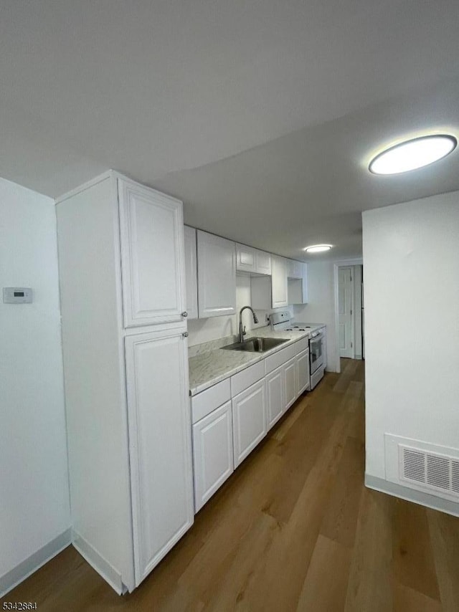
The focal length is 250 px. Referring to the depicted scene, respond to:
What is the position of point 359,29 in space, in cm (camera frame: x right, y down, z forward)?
(30, -64, 57)

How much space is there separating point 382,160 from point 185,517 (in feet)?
7.22

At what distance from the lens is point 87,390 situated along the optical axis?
53.6 inches

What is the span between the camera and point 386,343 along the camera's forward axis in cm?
182

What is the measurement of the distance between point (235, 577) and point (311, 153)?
2.12 m

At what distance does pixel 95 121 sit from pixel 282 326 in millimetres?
3912

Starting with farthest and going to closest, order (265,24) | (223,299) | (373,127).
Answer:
(223,299) → (373,127) → (265,24)

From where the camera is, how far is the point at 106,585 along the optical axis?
1.29 m

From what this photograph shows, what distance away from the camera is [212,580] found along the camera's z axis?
4.21 feet

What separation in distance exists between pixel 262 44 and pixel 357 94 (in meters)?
0.34

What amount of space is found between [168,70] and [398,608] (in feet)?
7.54

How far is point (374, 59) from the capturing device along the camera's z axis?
0.64 meters

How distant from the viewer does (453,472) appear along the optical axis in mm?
1637

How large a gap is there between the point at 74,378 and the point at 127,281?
722 millimetres

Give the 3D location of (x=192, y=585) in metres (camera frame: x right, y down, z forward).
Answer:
(-0.19, 1.43, 1.27)

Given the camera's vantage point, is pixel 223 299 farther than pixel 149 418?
Yes

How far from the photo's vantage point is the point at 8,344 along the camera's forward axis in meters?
1.28

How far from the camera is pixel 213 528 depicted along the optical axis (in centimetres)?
159

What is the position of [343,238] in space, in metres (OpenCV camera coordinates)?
(1.24, -0.73, 2.69)

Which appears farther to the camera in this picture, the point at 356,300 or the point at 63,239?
the point at 356,300

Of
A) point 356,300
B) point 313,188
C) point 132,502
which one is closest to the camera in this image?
point 132,502

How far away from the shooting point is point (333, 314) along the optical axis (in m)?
4.54

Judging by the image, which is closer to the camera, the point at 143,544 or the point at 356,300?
the point at 143,544
